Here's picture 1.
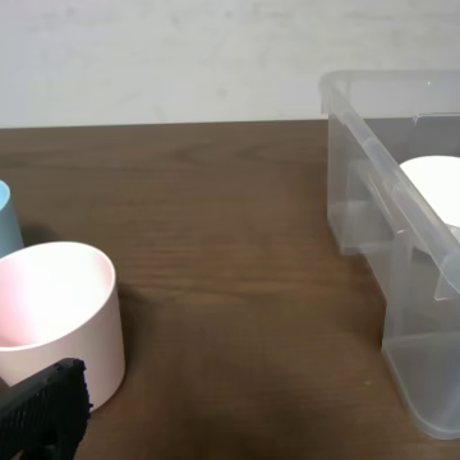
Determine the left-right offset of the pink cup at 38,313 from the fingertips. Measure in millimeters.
147 to the left
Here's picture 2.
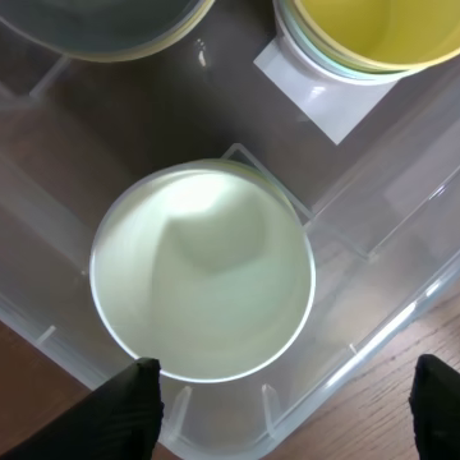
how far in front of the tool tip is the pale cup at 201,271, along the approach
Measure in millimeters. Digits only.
67
